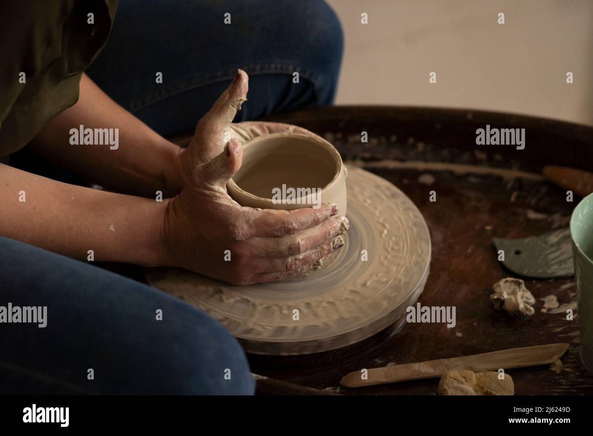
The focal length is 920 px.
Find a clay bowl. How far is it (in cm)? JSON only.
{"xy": [289, 173], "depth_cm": 91.5}
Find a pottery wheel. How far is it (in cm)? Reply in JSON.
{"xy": [328, 287], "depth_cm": 84.0}
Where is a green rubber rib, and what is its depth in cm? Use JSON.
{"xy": [539, 254], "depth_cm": 90.6}
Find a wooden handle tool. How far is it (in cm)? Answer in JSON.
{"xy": [459, 365], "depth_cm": 79.8}
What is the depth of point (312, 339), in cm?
79.2
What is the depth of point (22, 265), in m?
0.693
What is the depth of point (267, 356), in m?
0.805
